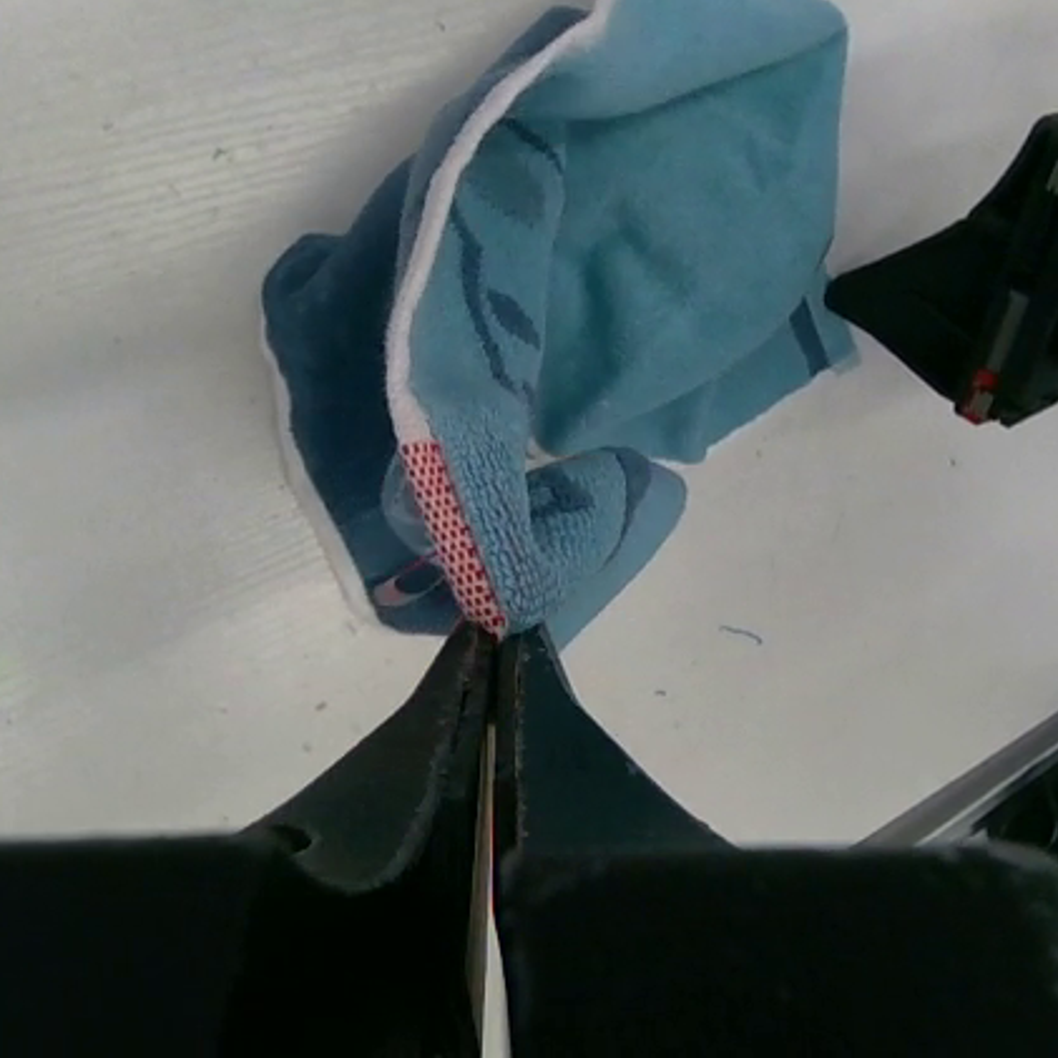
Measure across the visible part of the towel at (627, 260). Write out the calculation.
True size: about 25.1 cm
Edge pixels: (323, 541), (843, 63)
Size in pixels = sqrt((843 - 323)^2 + (541 - 63)^2) = 706 px
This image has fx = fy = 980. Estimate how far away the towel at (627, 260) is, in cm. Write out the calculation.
Distance from the camera = focal length * true size / size in pixels = 980 * 25.1 / 706 = 34.8 cm
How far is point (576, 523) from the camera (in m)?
0.16
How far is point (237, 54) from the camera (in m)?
0.30
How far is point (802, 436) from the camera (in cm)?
42.1
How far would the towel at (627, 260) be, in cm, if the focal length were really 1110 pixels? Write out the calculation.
Distance from the camera = focal length * true size / size in pixels = 1110 * 25.1 / 706 = 39.5 cm
